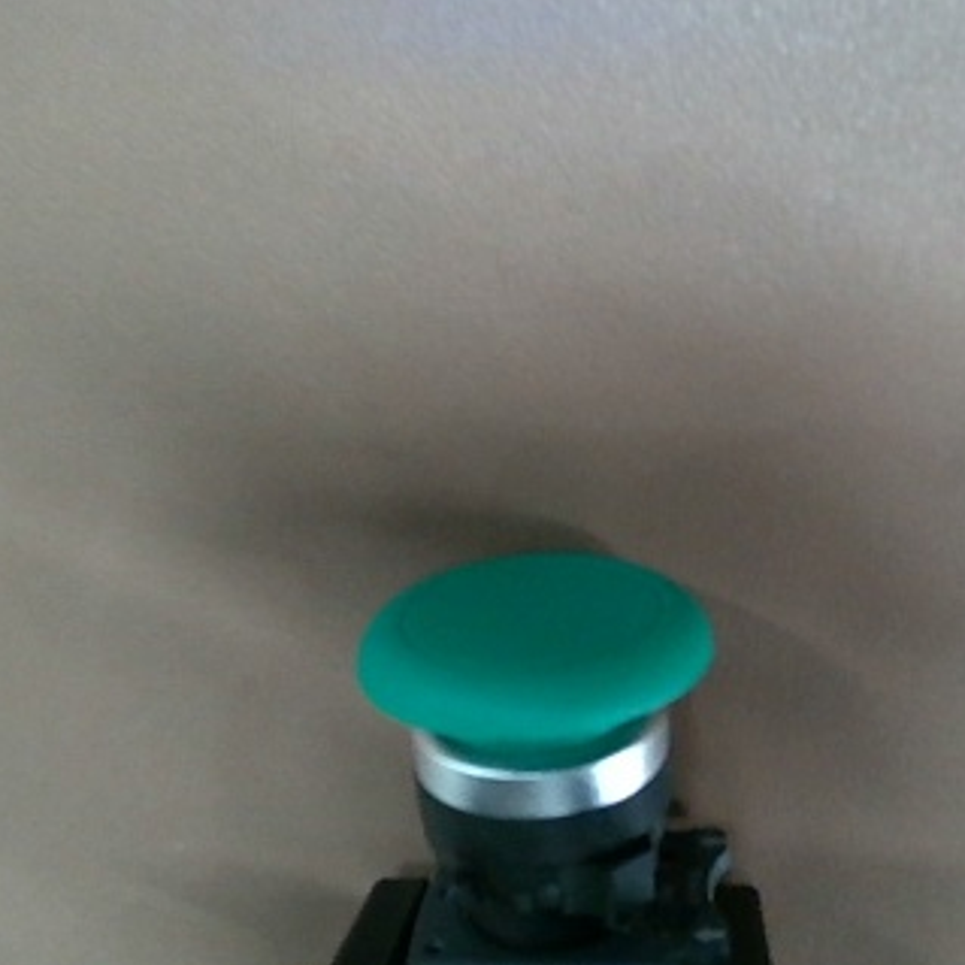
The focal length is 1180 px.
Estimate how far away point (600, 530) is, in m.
0.144
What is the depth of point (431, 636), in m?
0.125
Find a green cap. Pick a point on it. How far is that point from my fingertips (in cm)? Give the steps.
Where the fingertips would meet: pixel (571, 957), depth ≈ 16.4 cm
Green cap: pixel (536, 660), depth ≈ 12.3 cm
Ahead = object depth − fingertip depth = 12.3 − 16.4 = -4.1 cm
Right of the fingertips ≈ -0.1 cm
Down from the fingertips ≈ -4.6 cm
Total distance = √(ahead² + right² + down²) = √((-4.1)² + (-0.1)² + (-4.6)²) = 6.2 cm
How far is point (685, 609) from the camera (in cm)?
13.2
